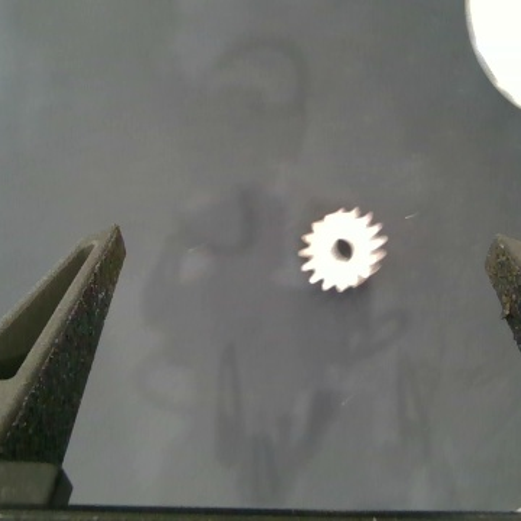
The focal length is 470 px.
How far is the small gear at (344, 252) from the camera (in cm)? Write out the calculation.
Physical size ≈ 4.2 cm
Edge pixels: (324, 218), (363, 283)
Size in the image = √((363 − 324)² + (283 − 218)²) = 76 px
Depth = focal length × physical size / size in the image = 470 × 4.2 / 76 = 26.0 cm
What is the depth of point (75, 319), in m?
0.09
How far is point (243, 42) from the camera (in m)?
0.26
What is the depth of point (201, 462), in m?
0.29
